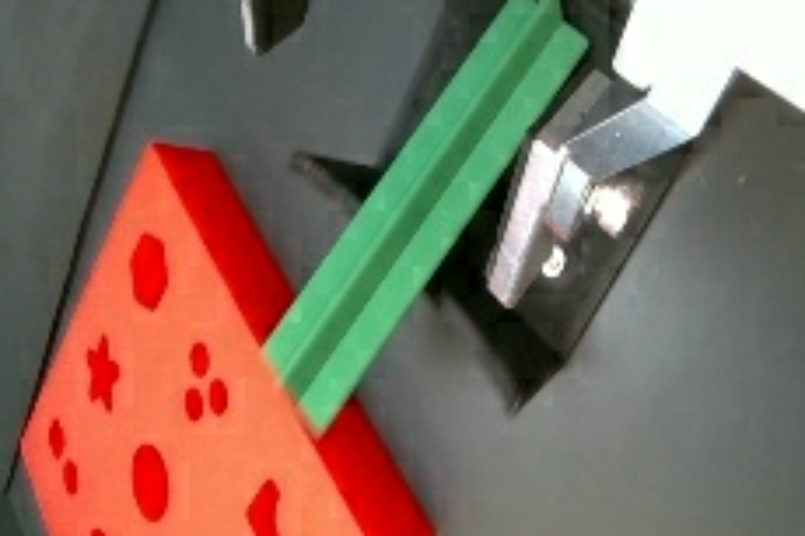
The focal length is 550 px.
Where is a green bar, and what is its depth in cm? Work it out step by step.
Location: (358, 296)
Endpoints: (386, 176), (461, 227)
Apparent size = sqrt((461 - 386)^2 + (227 - 176)^2) = 91 px
Real size ≈ 3.3 cm
Distance = focal length * real size / apparent size = 550 * 3.3 / 91 = 19.9 cm
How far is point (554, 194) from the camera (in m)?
0.108
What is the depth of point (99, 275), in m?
0.358
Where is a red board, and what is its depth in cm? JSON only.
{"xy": [197, 527], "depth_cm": 30.7}
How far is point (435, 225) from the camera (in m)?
0.203
